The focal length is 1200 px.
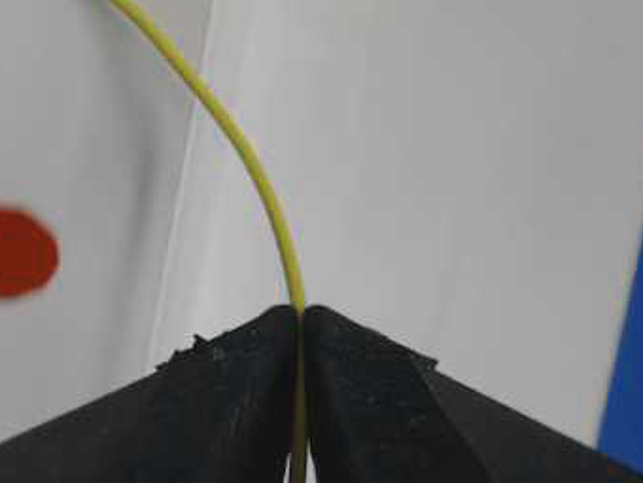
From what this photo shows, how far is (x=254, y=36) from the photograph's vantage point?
220 millimetres

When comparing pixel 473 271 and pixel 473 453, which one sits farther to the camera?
pixel 473 271

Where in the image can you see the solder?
[212, 108]

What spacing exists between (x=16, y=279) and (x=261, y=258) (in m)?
0.048

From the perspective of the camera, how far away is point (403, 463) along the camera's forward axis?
8.9 centimetres

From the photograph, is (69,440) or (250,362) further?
(250,362)

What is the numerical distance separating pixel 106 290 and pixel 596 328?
95mm

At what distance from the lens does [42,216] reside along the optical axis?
0.645 ft

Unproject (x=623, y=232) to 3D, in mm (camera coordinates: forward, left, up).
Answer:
(231, -57, 2)

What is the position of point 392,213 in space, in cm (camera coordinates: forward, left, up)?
(22.7, -1.3, 0.5)

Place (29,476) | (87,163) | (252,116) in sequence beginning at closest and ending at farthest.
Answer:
1. (29,476)
2. (87,163)
3. (252,116)

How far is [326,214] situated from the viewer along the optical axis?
225mm

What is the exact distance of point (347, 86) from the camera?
223 mm

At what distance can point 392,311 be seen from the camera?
0.229 meters

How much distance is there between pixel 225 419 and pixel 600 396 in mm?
152

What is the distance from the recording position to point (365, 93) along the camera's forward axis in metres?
0.223

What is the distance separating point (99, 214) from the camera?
19.8 cm

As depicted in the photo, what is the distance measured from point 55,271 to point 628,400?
11.4 centimetres
